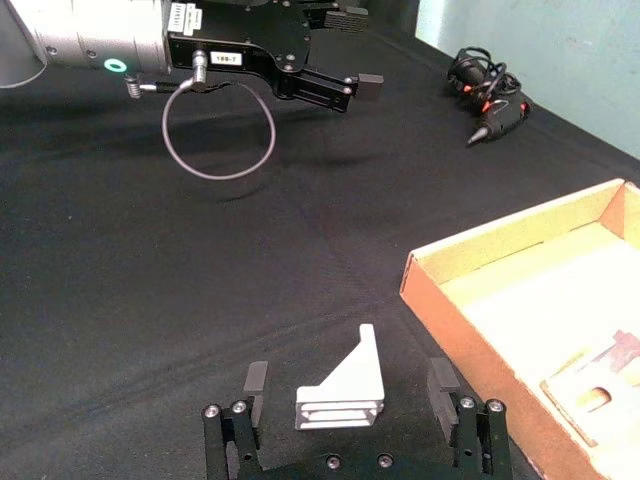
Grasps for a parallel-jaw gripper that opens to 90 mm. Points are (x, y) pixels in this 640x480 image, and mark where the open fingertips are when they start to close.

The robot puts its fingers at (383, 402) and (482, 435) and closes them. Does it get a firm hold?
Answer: No

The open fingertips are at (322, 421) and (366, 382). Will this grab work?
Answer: No

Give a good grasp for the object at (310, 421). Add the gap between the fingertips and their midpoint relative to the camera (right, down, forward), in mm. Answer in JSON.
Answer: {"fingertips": [[292, 451], [389, 359]], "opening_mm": 70, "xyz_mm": [13, 82, 200]}

